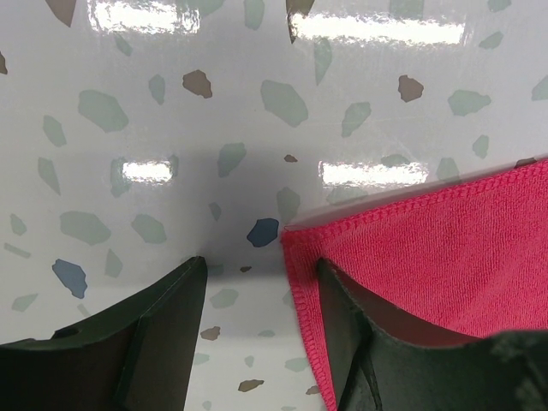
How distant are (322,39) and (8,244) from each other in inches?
5.94

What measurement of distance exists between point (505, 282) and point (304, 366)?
0.114 m

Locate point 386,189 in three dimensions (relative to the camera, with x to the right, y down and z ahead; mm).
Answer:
(46, -8, 142)

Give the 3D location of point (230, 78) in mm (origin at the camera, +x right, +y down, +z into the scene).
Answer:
(-17, -46, 119)

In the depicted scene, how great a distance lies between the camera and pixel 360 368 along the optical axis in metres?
0.078

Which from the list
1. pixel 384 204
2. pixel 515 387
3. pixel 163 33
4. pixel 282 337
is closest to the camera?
pixel 515 387

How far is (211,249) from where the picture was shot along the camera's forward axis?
14.8cm

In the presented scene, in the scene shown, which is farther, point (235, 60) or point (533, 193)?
point (533, 193)

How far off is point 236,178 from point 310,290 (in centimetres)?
6.6

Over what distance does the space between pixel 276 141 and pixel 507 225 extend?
4.49 inches

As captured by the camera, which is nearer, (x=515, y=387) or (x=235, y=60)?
(x=515, y=387)

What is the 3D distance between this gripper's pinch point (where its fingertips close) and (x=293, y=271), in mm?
17

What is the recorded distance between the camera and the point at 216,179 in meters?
0.135

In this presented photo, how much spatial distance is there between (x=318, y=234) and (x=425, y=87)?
7.2cm

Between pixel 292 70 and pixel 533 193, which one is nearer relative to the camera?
pixel 292 70

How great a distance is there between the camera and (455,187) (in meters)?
0.143

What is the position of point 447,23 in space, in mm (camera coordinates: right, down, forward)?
(59, -65, 117)

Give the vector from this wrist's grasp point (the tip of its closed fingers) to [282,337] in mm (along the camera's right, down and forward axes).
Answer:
(10, 43, 26)

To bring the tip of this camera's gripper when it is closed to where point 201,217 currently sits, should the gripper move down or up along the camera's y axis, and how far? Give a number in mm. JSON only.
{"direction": "up", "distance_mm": 21}

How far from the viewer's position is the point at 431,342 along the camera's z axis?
0.060m

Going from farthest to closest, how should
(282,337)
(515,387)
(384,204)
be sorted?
(282,337) → (384,204) → (515,387)

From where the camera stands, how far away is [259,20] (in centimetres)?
11.2

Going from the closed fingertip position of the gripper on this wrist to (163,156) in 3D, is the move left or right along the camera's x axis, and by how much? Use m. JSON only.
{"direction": "left", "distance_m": 0.037}

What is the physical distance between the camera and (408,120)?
0.428 feet

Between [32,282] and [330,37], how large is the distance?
0.162m

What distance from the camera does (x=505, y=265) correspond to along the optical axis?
16.2cm

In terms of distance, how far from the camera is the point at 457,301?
6.68 inches
